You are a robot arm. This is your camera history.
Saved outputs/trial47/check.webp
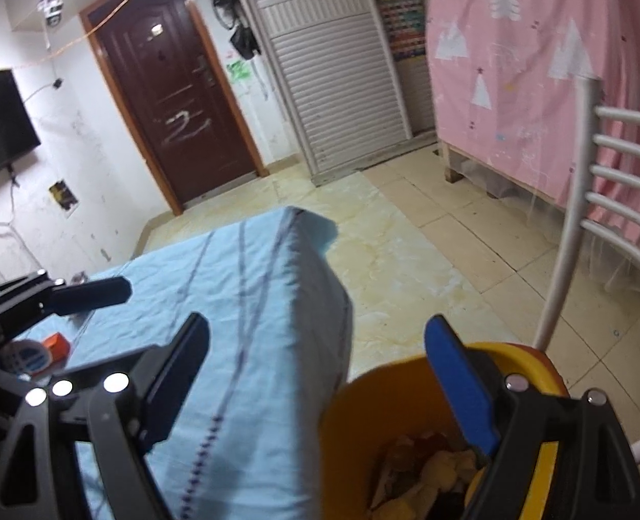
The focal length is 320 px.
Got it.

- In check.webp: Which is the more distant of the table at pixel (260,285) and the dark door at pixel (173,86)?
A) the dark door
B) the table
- A
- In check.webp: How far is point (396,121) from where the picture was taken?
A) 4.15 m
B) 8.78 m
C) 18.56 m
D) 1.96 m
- D
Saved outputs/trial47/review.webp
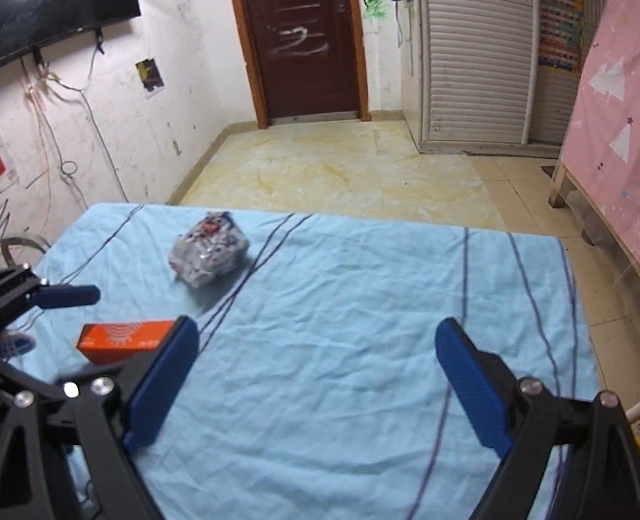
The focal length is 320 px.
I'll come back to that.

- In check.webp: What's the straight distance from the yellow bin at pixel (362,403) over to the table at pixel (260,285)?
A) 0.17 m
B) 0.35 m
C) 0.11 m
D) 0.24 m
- A
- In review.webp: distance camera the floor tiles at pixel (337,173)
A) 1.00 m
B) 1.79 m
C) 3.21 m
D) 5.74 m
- B
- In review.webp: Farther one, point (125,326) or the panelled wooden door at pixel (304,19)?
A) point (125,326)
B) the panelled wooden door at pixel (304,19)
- B
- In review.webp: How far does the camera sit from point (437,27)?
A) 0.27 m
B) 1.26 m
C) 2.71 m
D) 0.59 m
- B
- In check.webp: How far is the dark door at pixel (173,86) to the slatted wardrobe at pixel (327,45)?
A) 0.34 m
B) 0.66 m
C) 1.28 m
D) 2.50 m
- C
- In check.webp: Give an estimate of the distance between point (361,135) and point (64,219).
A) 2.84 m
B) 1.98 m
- B
